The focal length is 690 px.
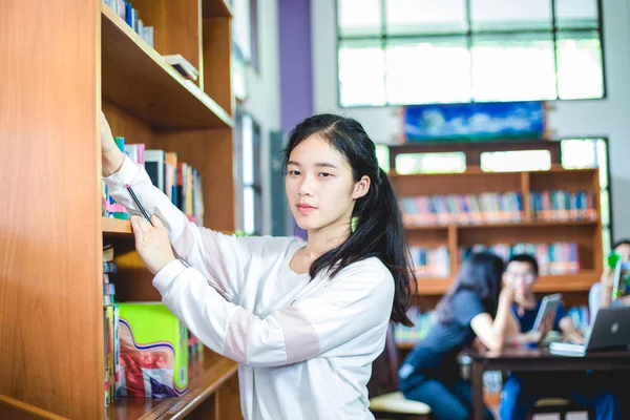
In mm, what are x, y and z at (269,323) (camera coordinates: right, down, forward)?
(-87, 218, 1329)

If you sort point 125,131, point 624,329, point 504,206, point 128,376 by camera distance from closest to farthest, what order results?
point 128,376, point 125,131, point 624,329, point 504,206

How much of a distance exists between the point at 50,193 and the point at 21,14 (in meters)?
0.32

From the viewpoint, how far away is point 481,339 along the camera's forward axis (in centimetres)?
357

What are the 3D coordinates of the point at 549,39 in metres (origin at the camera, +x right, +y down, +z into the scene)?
(2.55, -1.85, 7.55)

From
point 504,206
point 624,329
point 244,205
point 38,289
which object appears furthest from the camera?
point 504,206

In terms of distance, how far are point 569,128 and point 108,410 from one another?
262 inches

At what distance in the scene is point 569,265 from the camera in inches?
259

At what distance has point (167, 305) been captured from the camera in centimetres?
133

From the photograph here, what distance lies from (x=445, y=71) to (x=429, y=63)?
194mm

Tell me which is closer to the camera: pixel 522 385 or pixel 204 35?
pixel 204 35

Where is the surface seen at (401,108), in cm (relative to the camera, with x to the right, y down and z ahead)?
(89, -104, 714)

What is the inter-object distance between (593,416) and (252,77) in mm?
3611

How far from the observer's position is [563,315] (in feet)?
13.4

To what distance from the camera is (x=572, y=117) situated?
287 inches

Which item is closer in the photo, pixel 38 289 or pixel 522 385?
pixel 38 289

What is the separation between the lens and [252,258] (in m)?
1.65

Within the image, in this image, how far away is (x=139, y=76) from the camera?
1.67m

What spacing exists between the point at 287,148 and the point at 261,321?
51 centimetres

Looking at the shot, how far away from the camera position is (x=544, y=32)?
7.55 metres

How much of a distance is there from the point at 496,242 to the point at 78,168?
5.90m

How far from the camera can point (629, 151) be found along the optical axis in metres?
7.20

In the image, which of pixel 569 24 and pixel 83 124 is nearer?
pixel 83 124
